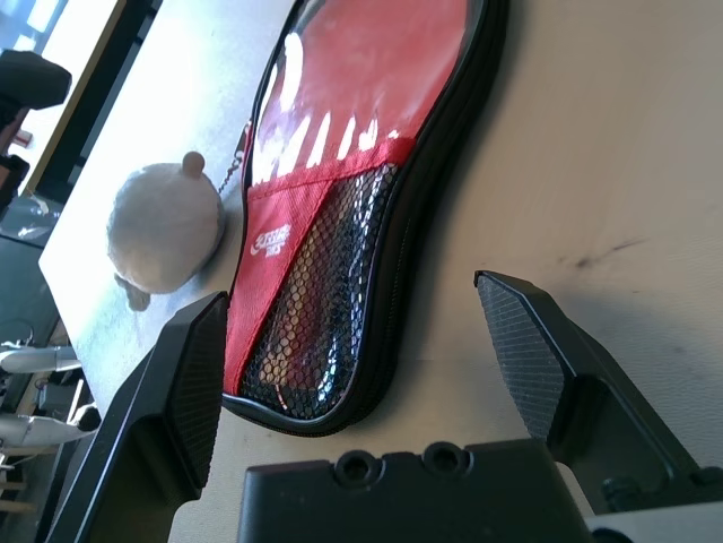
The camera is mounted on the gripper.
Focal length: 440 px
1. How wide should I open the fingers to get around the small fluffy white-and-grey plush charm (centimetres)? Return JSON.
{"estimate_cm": 7.8}
